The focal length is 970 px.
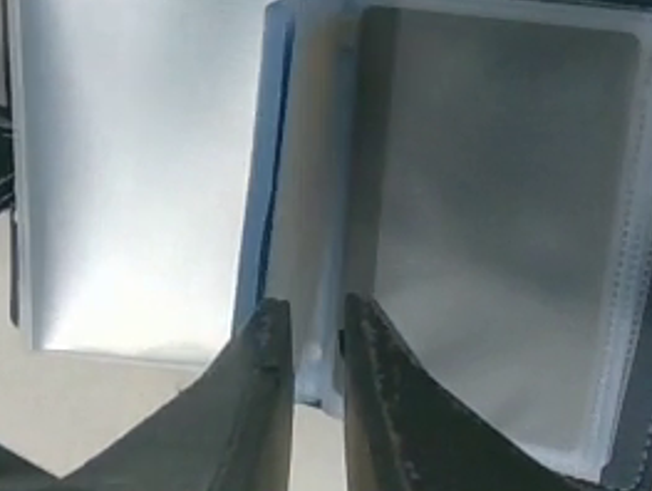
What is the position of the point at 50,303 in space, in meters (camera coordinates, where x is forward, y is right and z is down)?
(0.214, -0.061, 0.013)

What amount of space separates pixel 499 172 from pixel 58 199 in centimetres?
9.3

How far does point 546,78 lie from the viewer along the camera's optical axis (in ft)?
0.511

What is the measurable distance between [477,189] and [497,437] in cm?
7.4

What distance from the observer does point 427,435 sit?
0.304ft

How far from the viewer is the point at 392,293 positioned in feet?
0.559

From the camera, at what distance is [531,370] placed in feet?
0.545

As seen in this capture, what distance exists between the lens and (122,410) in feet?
0.827

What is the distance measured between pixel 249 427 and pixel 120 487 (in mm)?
22

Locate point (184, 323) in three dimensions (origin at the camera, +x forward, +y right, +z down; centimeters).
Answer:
(20.0, -2.9, 1.6)

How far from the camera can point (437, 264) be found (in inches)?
6.52

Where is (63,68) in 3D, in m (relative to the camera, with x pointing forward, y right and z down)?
(0.170, -0.046, -0.031)

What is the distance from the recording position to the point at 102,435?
25.7 centimetres

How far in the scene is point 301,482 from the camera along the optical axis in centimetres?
24.0

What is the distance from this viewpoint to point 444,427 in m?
0.094

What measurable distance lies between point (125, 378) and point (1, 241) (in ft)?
0.158

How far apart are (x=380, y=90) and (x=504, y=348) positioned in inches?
1.93
